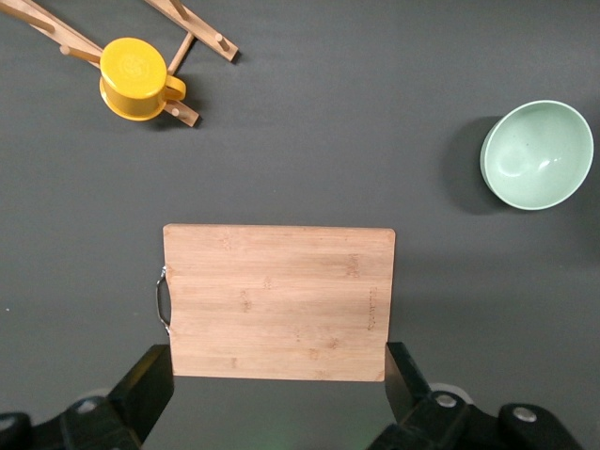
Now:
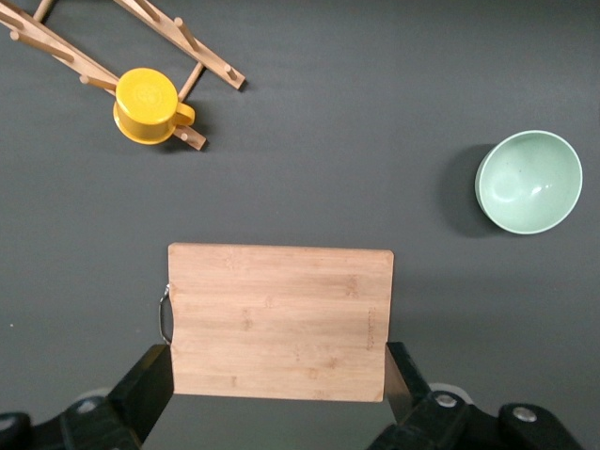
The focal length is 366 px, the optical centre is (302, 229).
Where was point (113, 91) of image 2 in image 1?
[98, 64]
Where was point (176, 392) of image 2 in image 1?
[176, 374]
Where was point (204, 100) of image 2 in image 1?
[196, 73]
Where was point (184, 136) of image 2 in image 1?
[175, 112]
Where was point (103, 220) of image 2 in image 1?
[95, 202]
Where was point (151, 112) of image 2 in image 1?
[139, 85]
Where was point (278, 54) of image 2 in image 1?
[273, 22]
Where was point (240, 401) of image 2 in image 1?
[240, 382]
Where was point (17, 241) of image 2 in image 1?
[7, 224]
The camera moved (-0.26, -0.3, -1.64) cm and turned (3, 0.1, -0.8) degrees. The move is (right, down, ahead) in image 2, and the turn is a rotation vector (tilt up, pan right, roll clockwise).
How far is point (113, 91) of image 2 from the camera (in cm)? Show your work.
Match in image 1: (98, 64)
Lens distortion: small
With the camera's turn undone = (98, 64) rotated by (-3, -0.1, 0.8) degrees = (104, 84)
Parallax in x = 104 − 113 = -9 px, too small to triangulate
Estimated depth ≈ 44.6 cm
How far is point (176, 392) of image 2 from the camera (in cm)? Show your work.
Match in image 1: (176, 374)
Lens distortion: small
With the camera's turn undone = (176, 374) rotated by (-3, -0.1, 0.8) degrees = (170, 395)
Parallax in x = 170 − 176 = -6 px, too small to triangulate
Estimated depth ≈ 56.8 cm
